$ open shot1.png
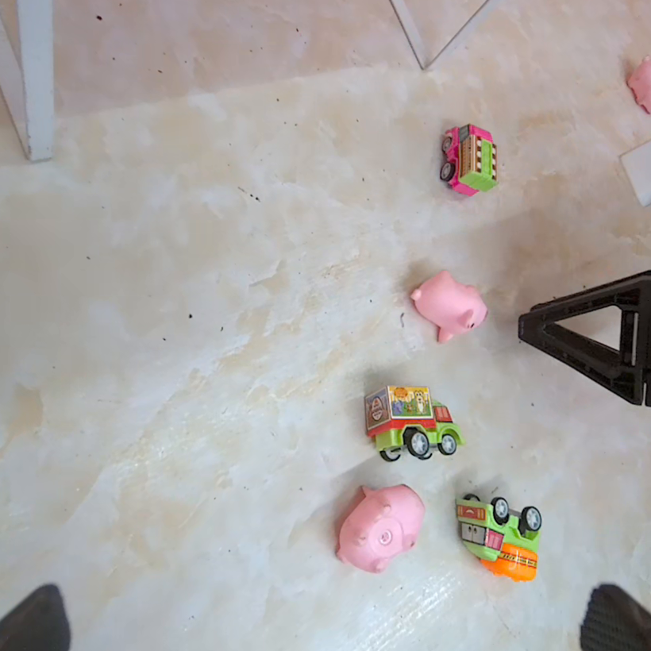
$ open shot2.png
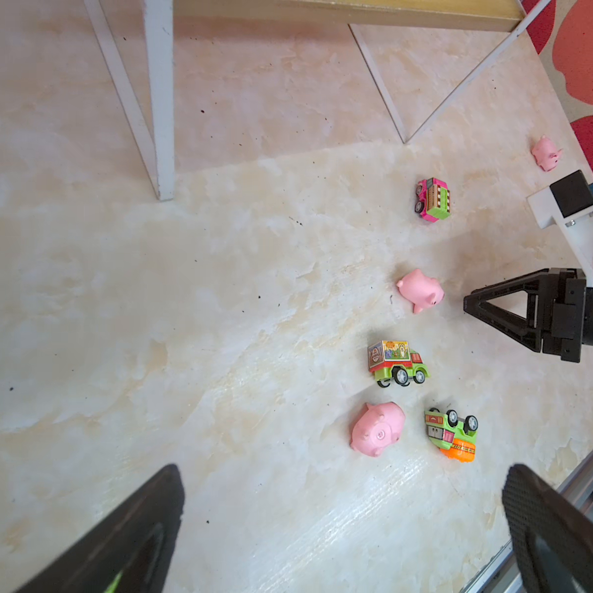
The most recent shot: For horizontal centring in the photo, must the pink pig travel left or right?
left

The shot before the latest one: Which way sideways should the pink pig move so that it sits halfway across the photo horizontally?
left

